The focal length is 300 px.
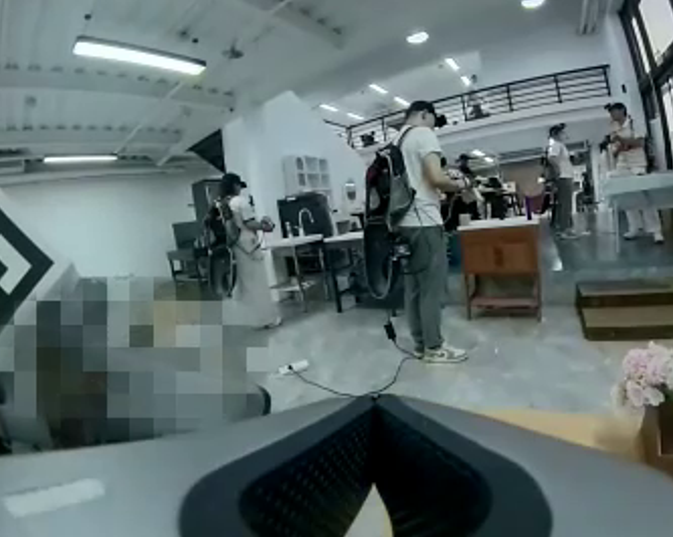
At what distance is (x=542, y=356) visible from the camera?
58.68 inches

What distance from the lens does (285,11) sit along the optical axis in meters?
2.052

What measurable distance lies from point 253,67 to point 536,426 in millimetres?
3899

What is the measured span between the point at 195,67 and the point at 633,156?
14.214 ft

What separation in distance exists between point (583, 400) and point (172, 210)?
6.769m

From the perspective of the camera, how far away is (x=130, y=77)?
277.0 cm

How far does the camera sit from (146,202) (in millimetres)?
5527

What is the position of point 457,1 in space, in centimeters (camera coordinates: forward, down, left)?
(184.6, -219.2, -93.4)

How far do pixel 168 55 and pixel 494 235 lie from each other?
303.4 centimetres

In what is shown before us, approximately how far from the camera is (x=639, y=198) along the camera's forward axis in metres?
1.920

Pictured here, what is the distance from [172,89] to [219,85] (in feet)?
1.883

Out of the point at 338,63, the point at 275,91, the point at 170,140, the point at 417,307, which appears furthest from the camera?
the point at 170,140

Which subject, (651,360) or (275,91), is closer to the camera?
(651,360)

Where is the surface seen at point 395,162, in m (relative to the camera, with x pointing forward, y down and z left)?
(1.534, -0.563, -0.304)

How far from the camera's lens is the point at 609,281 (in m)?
1.747

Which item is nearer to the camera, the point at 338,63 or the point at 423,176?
the point at 423,176

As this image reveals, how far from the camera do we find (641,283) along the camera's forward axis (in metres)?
1.531

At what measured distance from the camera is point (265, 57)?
287.7cm

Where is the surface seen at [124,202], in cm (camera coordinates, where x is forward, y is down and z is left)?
(524.5, -118.9, 407.1)

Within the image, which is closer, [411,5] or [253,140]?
[411,5]

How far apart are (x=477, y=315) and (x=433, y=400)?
113.7cm

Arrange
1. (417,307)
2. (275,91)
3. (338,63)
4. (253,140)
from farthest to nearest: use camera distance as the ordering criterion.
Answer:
(253,140) > (275,91) > (338,63) > (417,307)

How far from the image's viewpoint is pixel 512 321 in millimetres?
2023
